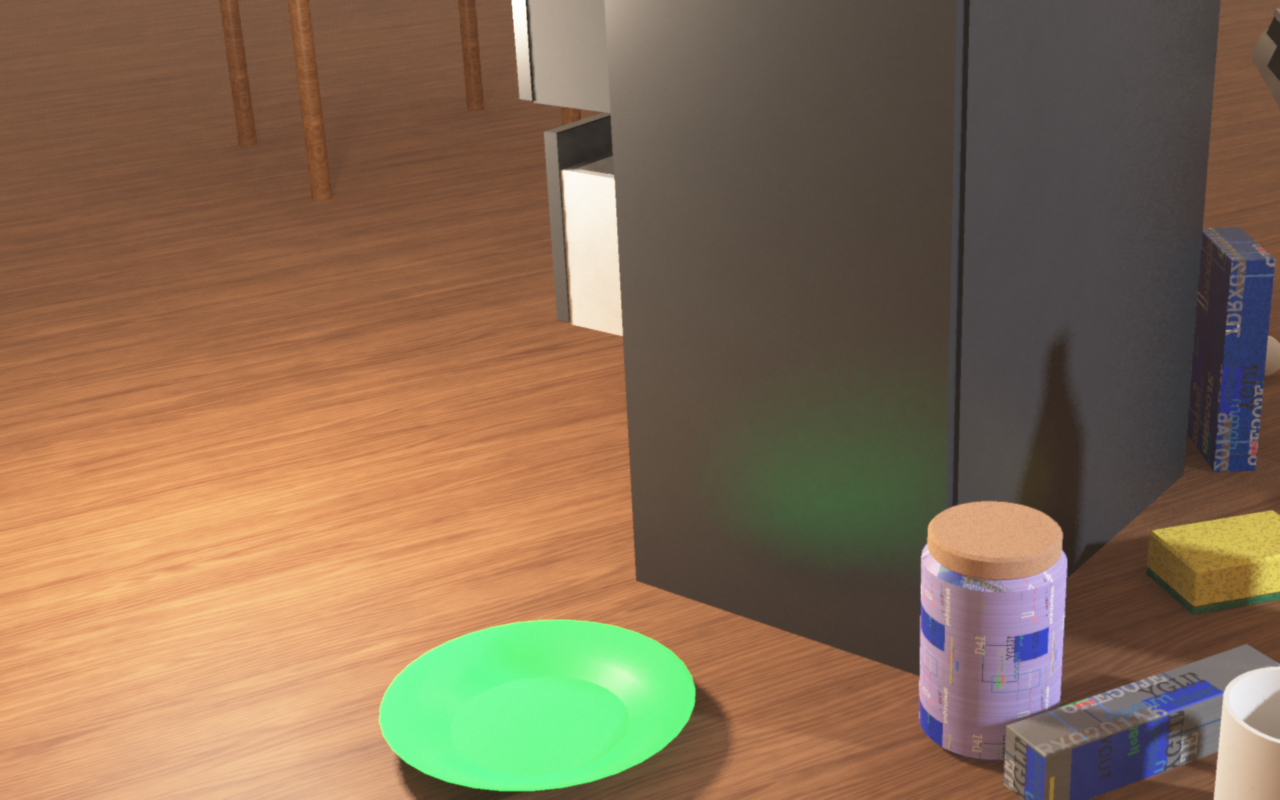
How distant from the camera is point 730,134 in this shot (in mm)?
1126

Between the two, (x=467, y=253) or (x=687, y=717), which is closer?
(x=687, y=717)

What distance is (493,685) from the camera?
3.876 feet

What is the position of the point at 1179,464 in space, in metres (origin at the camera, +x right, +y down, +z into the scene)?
(0.444, 0.053, 1.433)

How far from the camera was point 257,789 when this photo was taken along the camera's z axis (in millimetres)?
1089

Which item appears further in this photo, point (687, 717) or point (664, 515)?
point (664, 515)

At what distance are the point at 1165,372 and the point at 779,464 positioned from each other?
1.202 ft

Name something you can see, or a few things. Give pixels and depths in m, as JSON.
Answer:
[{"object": "plate", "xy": [537, 705], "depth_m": 1.156}, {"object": "sponge", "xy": [1218, 562], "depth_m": 1.227}]

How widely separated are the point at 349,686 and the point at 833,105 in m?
0.511

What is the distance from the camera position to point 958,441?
3.620ft

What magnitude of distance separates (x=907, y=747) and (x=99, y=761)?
1.704ft

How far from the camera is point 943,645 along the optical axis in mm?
1059

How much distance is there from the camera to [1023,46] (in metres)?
1.062

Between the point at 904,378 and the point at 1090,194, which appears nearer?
the point at 904,378

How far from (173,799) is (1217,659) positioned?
65.9 centimetres

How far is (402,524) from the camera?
1429 millimetres

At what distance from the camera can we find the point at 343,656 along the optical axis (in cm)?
123.6

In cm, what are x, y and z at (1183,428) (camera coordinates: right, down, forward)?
(44.4, 2.3, 142.3)
